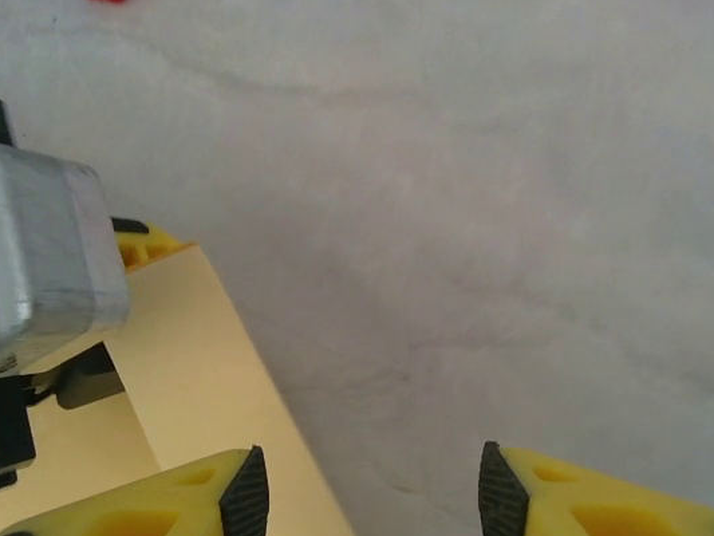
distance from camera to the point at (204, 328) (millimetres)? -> 169 mm
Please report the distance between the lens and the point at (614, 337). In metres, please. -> 0.282 m
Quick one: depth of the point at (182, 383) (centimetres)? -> 16.3 cm
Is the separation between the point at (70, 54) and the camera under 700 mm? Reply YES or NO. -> YES
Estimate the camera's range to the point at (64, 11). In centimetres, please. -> 37.7 cm
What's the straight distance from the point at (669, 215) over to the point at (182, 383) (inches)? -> 11.5 in
